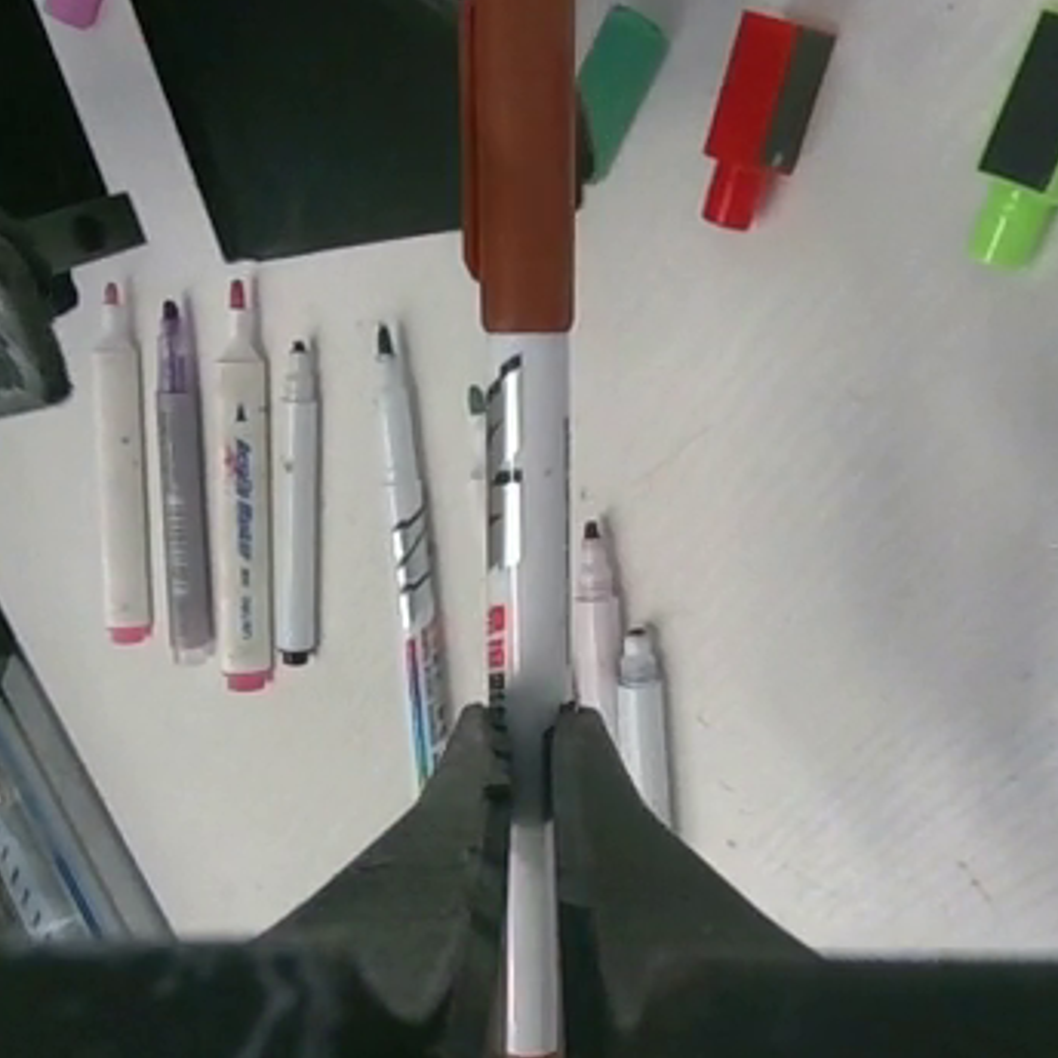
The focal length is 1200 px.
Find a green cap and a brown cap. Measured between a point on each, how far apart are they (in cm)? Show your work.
Green cap: pixel (1013, 222), depth ≈ 17.3 cm
Brown cap: pixel (521, 72), depth ≈ 13.3 cm
Offset across the image ≈ 7.1 cm
Depth offset = 17.3 - 13.3 = 4.0 cm
Total distance = √(offset across the image² + depth offset²) = √(7.1² + 4.0²) = 8.1 cm
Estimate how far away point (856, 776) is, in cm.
21.8
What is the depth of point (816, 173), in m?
0.201
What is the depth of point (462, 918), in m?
0.082
